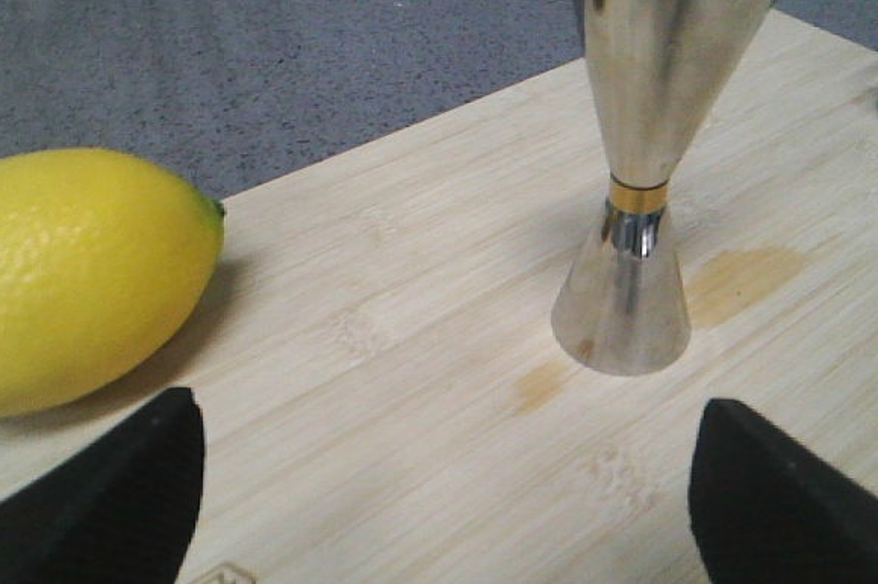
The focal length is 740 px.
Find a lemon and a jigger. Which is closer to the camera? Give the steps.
Lemon: at (96, 247), depth ≈ 18.4 cm
Jigger: at (681, 47), depth ≈ 14.9 cm
Compare the depths: 14.9 < 18.4
Closer to the camera: jigger
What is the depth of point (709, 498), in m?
0.105
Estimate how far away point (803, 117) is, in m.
0.311
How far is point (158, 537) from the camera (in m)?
0.095
